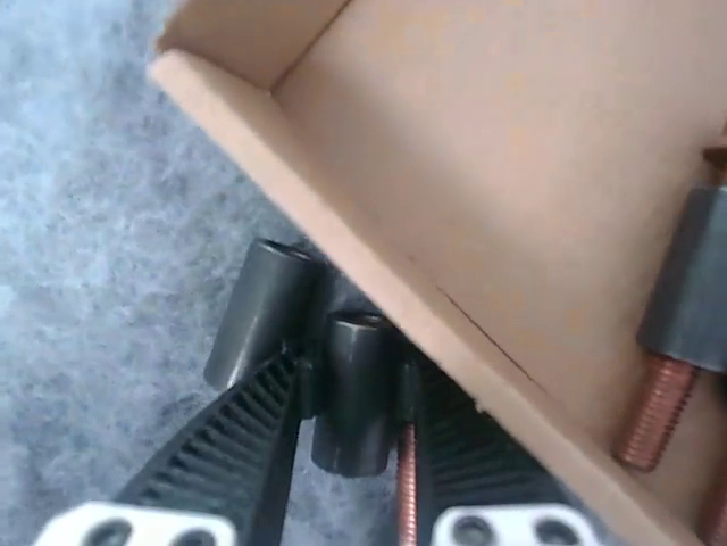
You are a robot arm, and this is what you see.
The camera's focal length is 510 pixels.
Kindly provide the distance between the cardboard box located at (489, 159) and the copper bolt located at (667, 386). Answer in inches. Tell me briefly.
That's roughly 2.3 inches.
What's the overall length of the copper bolt located at (667, 386), in inches? Tell me briefly.
1.0 inches, roughly.
Need depth of the cardboard box from the camera. Answer in inches. Tell me briefly.
The camera is 4.4 inches from the cardboard box.
What's the distance from my viewpoint to the copper bolt located at (667, 386), in inches? Tell me briefly.
I'd estimate 4.0 inches.
